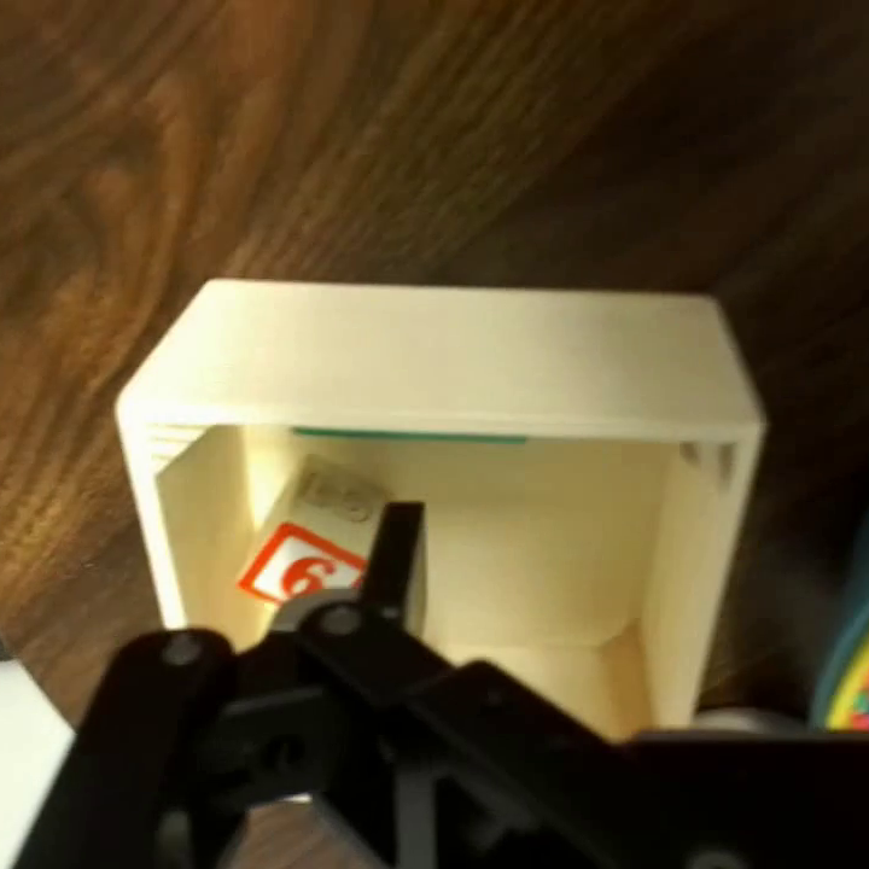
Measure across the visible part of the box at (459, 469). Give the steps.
Actual size ≈ 13.5 cm
Opposite edges: (125, 388), (735, 536)
Apparent size = √((735 - 125)² + (536 - 388)²) = 628 px
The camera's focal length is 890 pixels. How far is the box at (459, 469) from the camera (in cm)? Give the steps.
Depth = focal length · actual size / apparent size = 890 · 13.5 / 628 = 19.1 cm
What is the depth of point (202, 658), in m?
0.105
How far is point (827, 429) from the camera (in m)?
0.254
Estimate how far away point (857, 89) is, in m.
0.203
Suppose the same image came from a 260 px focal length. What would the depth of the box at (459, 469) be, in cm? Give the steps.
Depth = focal length · actual size / apparent size = 260 · 13.5 / 628 = 5.6 cm
